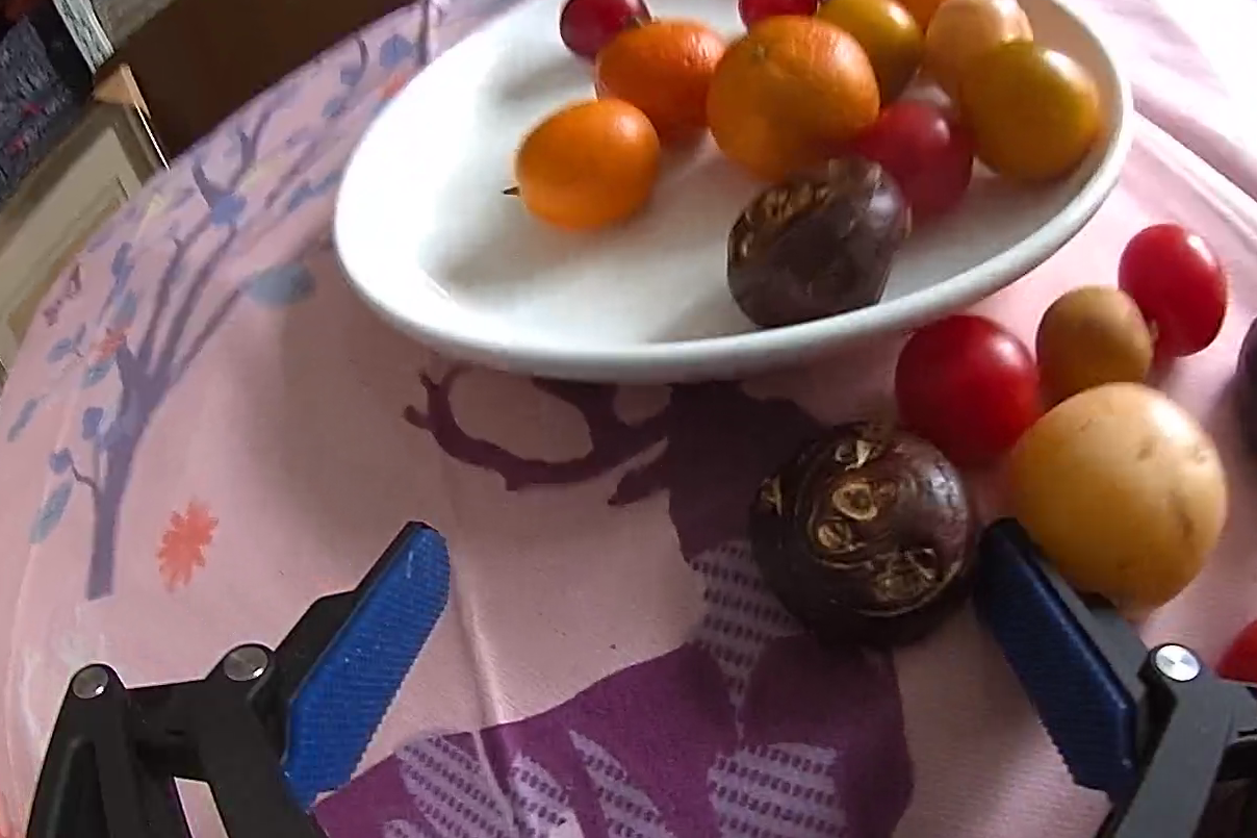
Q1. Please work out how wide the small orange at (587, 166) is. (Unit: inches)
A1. About 1.6 in

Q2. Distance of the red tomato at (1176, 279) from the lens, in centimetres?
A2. About 11.6 cm

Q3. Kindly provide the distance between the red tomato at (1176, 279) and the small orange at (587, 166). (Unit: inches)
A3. About 5.9 in

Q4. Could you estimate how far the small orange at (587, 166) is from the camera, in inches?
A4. About 6.5 in

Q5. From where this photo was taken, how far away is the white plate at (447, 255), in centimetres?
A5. About 18.3 cm

